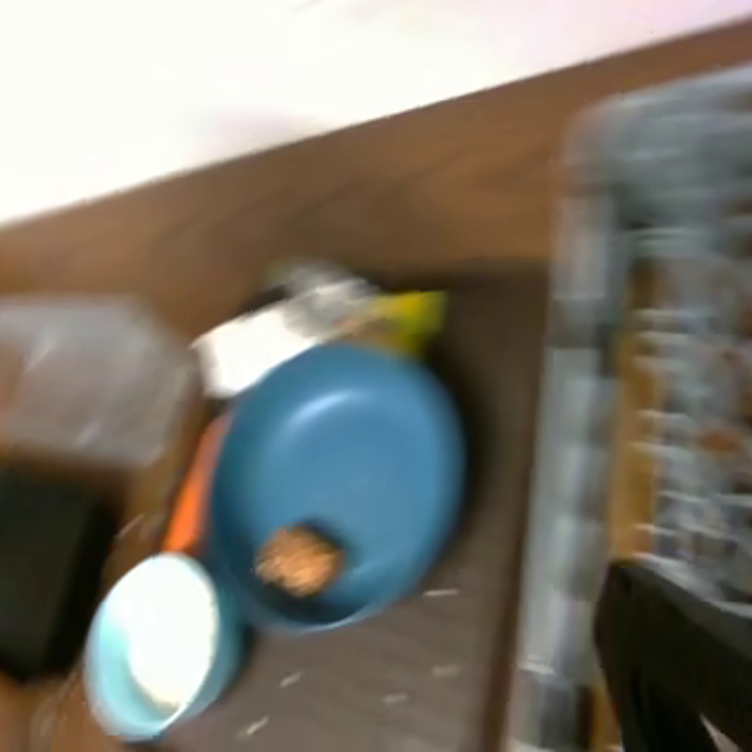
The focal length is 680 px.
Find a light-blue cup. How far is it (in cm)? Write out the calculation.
Location: (134, 719)
Edges: (109, 592), (201, 709)
Size in pixels = √((201 − 109)² + (709 − 592)²) = 149 px
True size ≈ 11.6 cm
Depth = focal length × true size / size in pixels = 680 × 11.6 / 149 = 52.9 cm
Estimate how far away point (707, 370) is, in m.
0.389
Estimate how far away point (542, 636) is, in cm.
30.3
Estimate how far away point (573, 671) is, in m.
0.317
